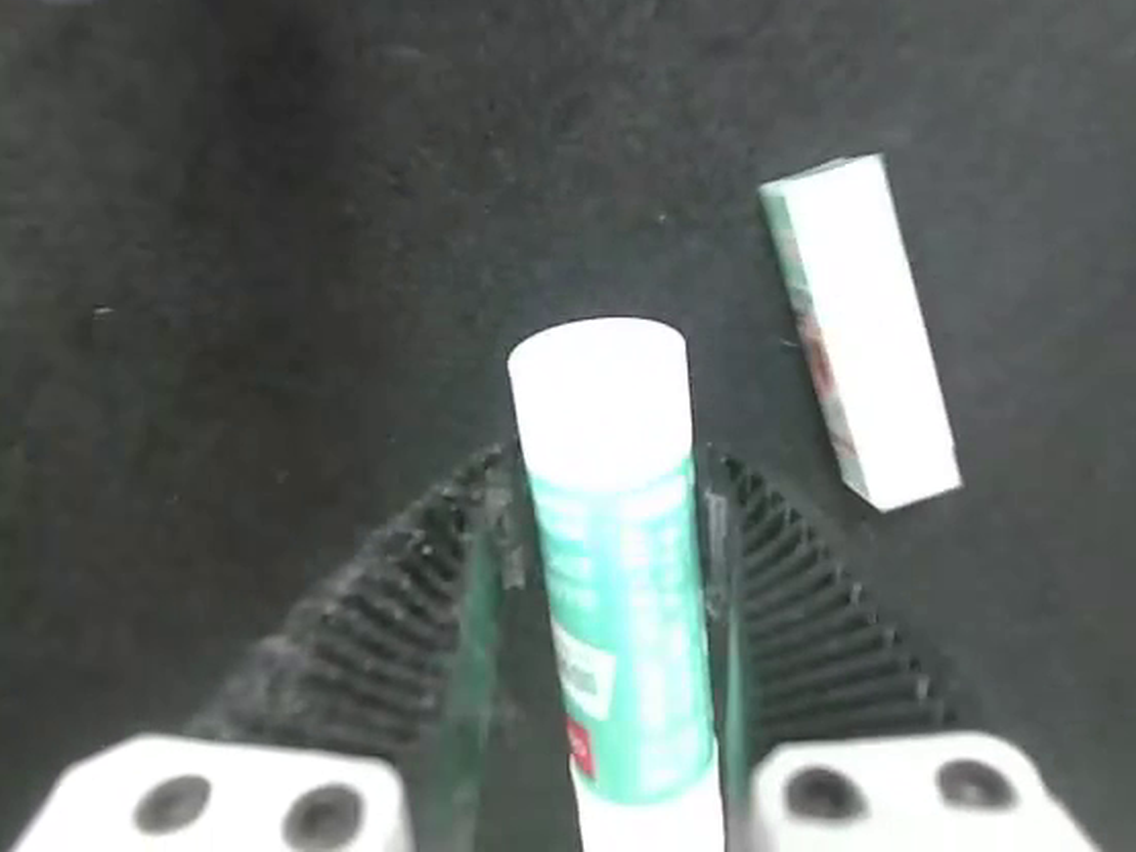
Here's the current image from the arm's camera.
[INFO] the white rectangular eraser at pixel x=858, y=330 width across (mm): 24
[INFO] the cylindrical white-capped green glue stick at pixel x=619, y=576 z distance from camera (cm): 12
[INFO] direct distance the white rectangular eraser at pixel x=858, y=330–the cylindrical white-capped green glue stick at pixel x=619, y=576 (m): 0.08
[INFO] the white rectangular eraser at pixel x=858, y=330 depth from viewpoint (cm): 18
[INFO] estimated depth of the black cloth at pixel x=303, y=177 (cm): 17
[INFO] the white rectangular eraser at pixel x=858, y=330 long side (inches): 3
